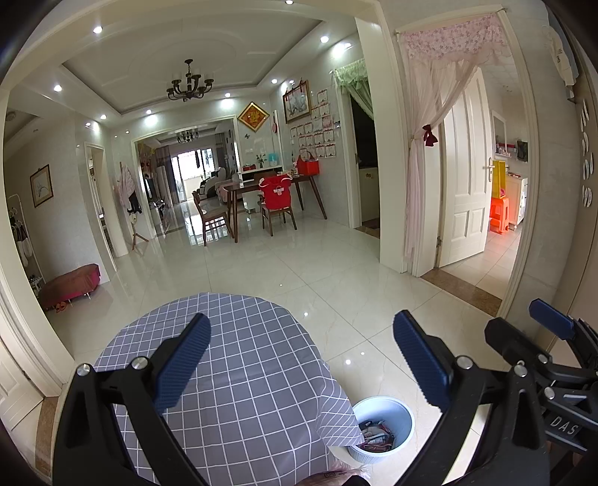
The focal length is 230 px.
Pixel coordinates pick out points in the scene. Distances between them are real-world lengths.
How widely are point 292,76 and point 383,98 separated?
8.157 ft

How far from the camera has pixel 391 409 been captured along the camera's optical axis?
0.656m

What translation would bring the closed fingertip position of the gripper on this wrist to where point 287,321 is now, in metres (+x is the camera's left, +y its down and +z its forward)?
(0.030, 0.127, 0.367)

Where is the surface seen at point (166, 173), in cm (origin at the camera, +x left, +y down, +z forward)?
(312.4, -175.0, 444.6)

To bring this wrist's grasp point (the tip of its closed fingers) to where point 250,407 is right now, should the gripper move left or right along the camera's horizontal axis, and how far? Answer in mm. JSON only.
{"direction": "left", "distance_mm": 82}

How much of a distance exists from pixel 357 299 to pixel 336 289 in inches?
8.11

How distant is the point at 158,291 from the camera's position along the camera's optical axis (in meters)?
2.039

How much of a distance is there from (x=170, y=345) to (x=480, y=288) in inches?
81.09

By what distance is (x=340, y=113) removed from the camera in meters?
2.447

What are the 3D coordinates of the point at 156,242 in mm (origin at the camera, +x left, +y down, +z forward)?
(2671, -129, 3650)

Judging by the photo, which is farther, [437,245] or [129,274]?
[129,274]

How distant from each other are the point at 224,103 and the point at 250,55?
1.642 m

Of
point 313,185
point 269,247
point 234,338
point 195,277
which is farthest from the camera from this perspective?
point 313,185

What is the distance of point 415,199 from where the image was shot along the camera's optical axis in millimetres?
1520

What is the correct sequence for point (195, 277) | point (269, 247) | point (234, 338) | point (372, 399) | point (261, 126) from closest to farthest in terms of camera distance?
1. point (234, 338)
2. point (372, 399)
3. point (195, 277)
4. point (269, 247)
5. point (261, 126)

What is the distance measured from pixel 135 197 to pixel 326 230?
345.6 cm

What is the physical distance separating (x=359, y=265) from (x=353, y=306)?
61.2 cm

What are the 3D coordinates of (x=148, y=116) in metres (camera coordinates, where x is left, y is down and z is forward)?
(2.885, -2.510, 3.079)

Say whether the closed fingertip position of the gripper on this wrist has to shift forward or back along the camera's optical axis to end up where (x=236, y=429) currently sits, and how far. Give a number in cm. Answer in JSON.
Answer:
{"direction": "forward", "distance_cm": 13.0}

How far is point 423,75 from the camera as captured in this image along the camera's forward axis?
1085 mm

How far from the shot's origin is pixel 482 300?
4.305ft

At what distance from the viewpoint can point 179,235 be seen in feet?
12.418

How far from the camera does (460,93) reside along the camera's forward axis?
0.893m

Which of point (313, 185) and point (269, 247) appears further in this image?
point (313, 185)

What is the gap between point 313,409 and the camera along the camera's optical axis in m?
0.296

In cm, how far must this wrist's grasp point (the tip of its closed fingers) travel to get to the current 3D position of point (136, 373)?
9.4

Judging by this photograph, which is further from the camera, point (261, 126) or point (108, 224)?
point (261, 126)
